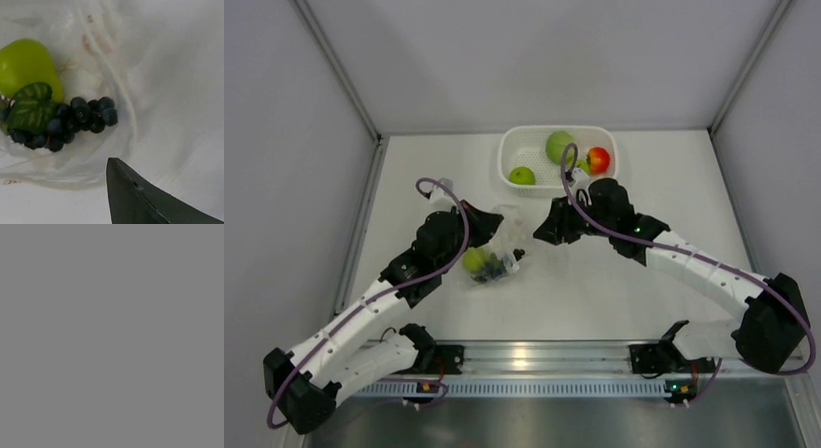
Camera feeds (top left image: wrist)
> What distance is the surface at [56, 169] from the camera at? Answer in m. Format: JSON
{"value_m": 0.376}
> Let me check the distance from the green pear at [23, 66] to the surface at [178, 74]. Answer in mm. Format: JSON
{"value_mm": 164}
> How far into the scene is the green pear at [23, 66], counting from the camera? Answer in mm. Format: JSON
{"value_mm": 341}
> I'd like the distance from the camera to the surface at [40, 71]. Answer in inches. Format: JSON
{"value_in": 13.7}
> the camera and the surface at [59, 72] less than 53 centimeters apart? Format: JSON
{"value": true}
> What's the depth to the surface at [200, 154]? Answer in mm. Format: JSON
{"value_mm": 319}
